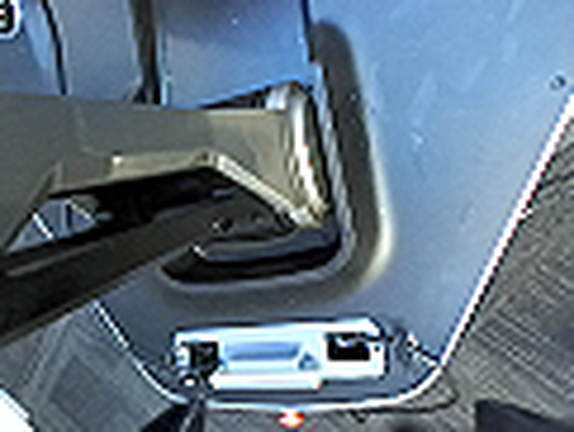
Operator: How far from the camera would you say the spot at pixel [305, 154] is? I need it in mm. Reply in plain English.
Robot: The camera is 329 mm from the spot at pixel [305, 154].
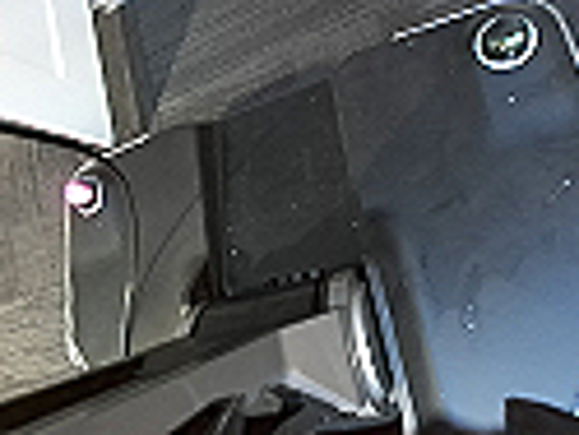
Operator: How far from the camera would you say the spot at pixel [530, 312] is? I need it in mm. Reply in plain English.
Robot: The camera is 359 mm from the spot at pixel [530, 312].
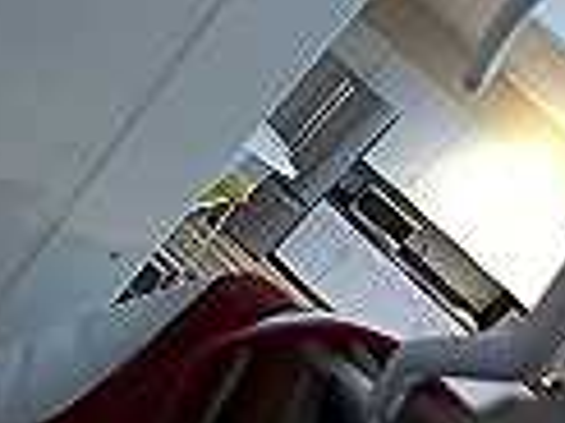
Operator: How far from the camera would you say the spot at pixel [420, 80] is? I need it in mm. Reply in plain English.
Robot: The camera is 4020 mm from the spot at pixel [420, 80].
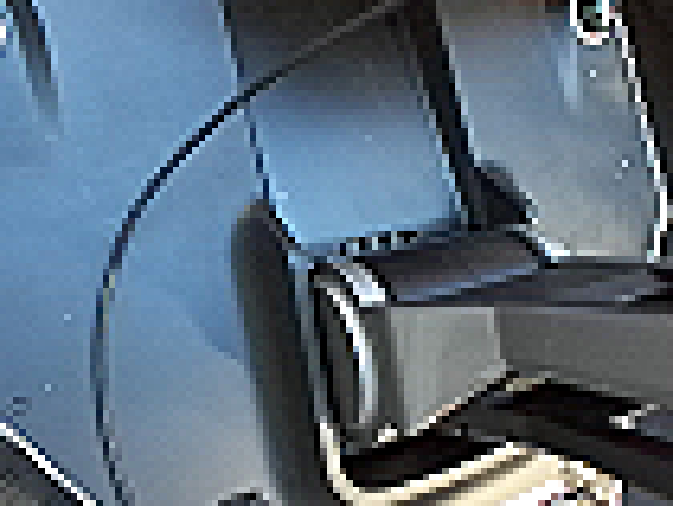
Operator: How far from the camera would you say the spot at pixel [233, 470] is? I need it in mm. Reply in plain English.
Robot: The camera is 385 mm from the spot at pixel [233, 470].
